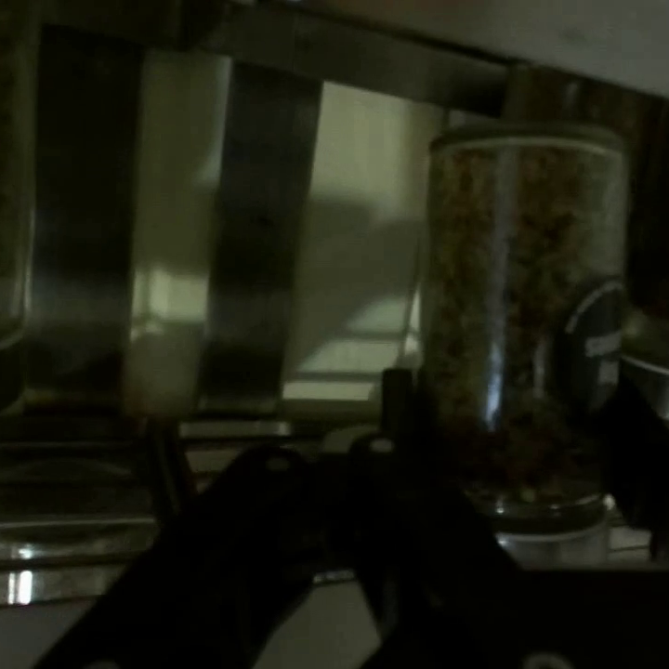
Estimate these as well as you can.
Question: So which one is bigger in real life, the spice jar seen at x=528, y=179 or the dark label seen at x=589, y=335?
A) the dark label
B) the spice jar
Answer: B)

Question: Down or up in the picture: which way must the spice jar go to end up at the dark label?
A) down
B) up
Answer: A)

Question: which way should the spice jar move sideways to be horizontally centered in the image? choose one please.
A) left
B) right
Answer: A)

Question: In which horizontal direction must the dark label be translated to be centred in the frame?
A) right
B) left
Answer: B)

